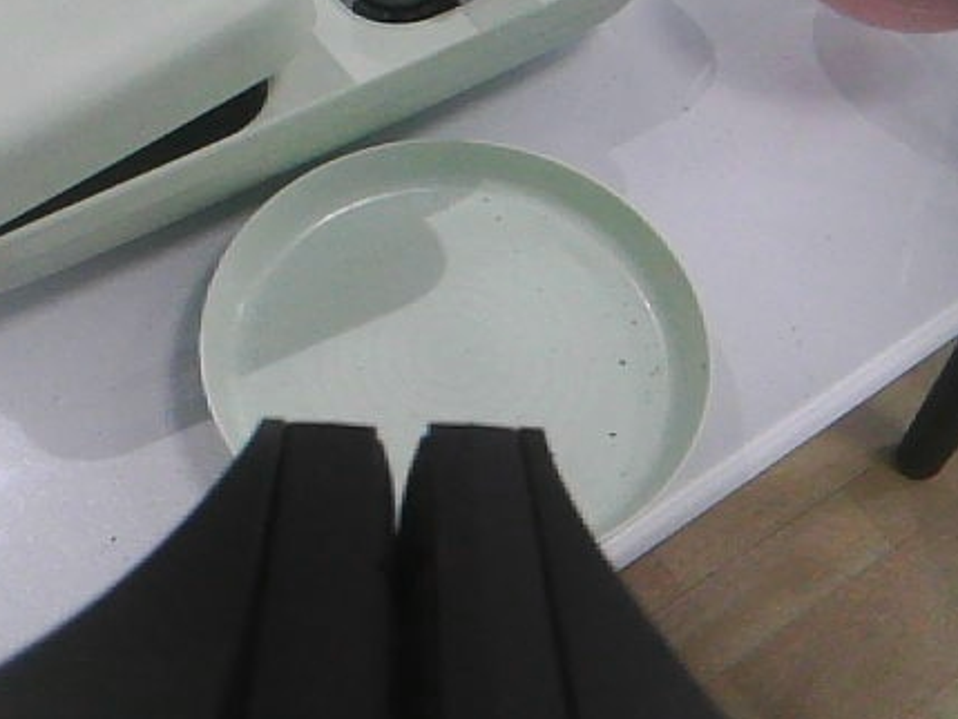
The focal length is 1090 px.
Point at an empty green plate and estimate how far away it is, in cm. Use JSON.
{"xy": [456, 327], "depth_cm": 41.9}
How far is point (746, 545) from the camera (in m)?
1.21
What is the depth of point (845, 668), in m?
1.13
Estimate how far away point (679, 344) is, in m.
0.41
